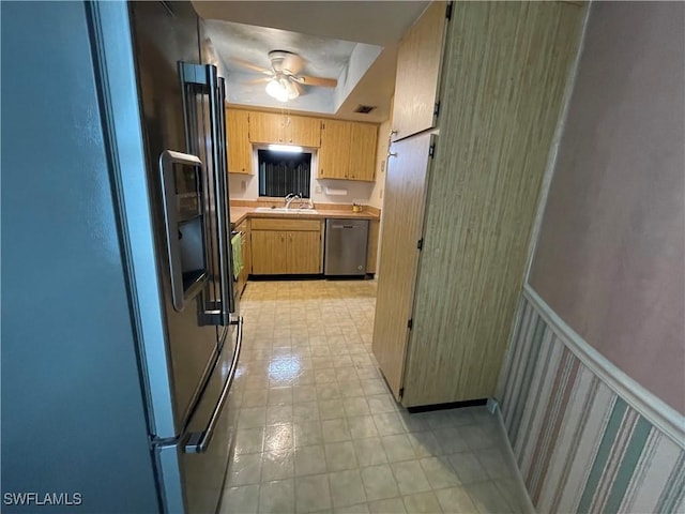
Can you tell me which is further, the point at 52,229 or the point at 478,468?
the point at 478,468

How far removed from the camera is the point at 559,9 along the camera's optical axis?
1.34 m

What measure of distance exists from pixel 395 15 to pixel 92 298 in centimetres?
189

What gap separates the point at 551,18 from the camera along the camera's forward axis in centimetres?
135

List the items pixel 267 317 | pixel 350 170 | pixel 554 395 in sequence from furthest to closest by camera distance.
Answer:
1. pixel 350 170
2. pixel 267 317
3. pixel 554 395

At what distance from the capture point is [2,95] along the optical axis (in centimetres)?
56

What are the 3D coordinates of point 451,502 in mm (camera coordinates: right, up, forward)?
(501, -1134, 1362)

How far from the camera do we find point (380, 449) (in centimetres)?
162

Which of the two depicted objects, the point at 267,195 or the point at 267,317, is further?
the point at 267,195

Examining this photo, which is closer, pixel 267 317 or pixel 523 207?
pixel 523 207

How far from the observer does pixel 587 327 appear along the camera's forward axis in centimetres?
114

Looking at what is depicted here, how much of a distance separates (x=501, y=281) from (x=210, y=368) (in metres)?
1.55

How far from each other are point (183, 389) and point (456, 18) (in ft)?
5.88

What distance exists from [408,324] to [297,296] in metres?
2.15

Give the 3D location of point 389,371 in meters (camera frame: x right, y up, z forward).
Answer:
(0.32, -0.79, 2.04)

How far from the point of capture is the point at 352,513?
4.24ft

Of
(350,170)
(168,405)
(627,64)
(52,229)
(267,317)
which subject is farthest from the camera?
(350,170)

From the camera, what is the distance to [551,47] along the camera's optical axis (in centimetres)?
138

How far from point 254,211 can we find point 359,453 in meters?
3.16

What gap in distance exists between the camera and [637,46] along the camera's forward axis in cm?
103

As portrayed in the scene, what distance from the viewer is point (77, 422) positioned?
2.41ft

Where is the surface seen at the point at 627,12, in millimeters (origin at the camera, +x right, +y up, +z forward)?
(1053, 903, 1090)

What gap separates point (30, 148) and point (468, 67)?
1583 mm
